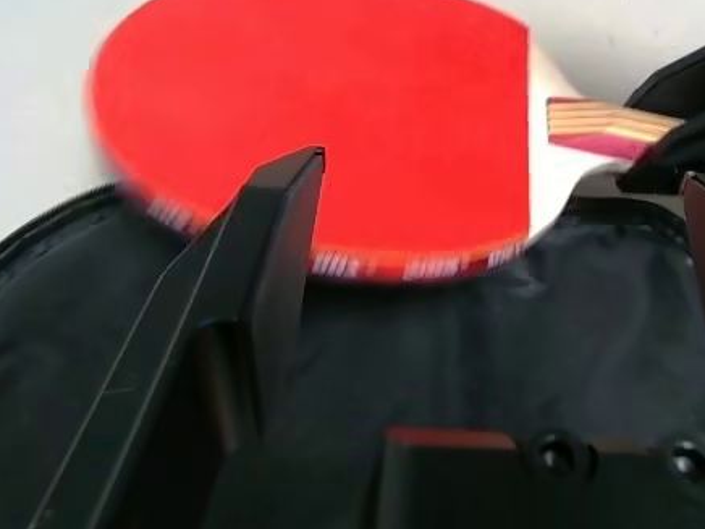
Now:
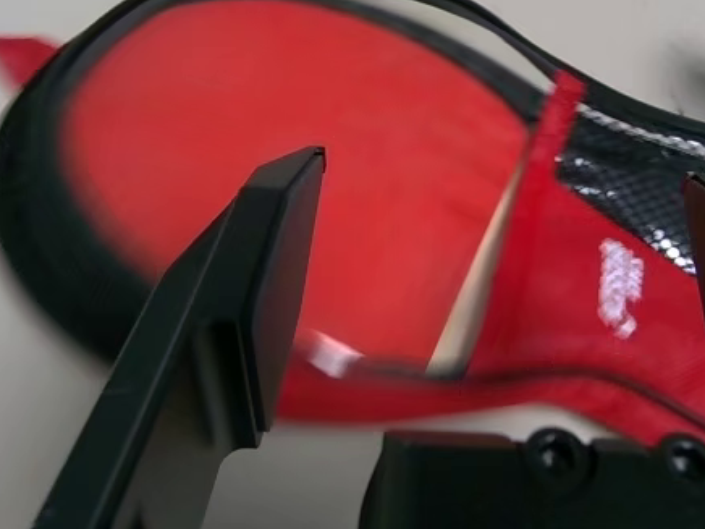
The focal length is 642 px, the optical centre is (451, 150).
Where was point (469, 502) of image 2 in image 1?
on the gripper
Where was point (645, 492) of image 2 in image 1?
on the gripper
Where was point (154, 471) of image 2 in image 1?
on the gripper
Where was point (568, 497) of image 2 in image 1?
on the gripper
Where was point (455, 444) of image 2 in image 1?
on the gripper
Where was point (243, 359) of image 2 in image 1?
on the gripper
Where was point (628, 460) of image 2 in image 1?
on the gripper
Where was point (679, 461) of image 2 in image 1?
on the gripper
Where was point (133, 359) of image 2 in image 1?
on the gripper
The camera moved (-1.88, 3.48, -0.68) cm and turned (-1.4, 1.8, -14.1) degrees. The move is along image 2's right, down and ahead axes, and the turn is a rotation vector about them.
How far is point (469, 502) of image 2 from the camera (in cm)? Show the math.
In image 1: it moves with the camera, so can't triangulate
Depth by eye ≈ 5.5 cm
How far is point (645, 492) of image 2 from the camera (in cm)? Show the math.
In image 1: it moves with the camera, so can't triangulate
Depth by eye ≈ 5.7 cm
